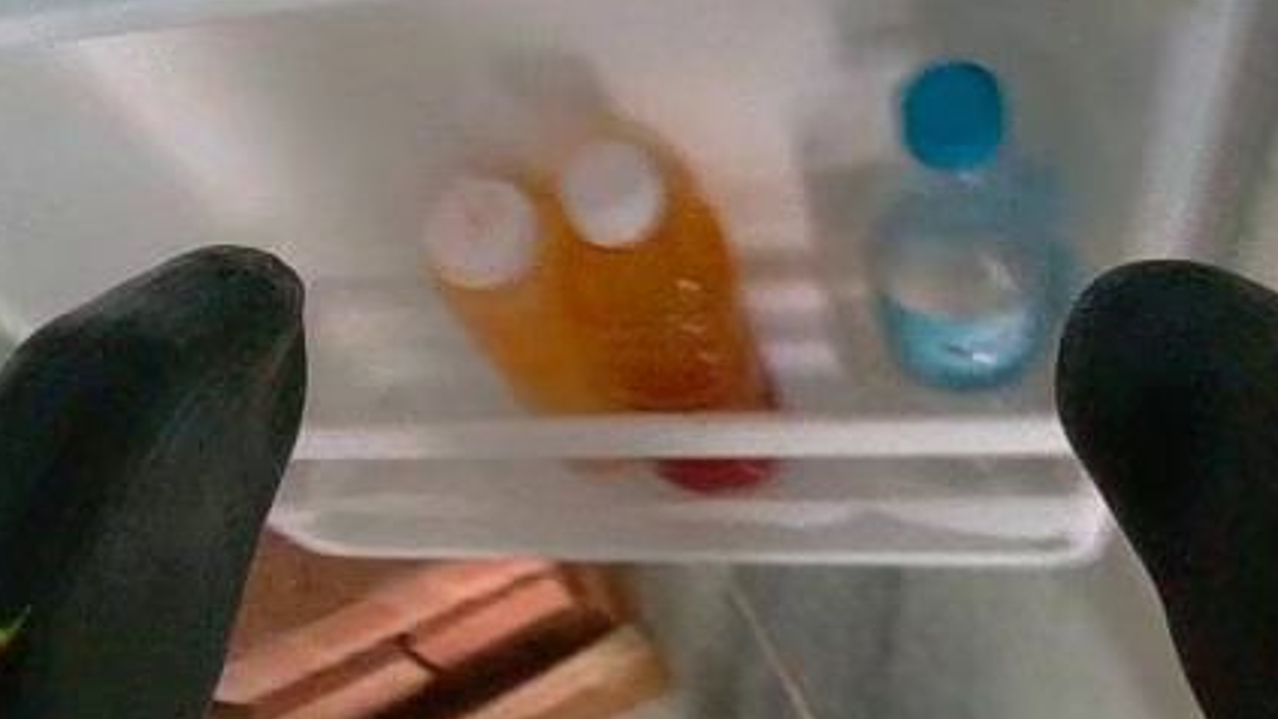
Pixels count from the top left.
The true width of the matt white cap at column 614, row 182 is 33 millimeters.
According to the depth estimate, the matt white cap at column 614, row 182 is 393 millimeters from the camera.
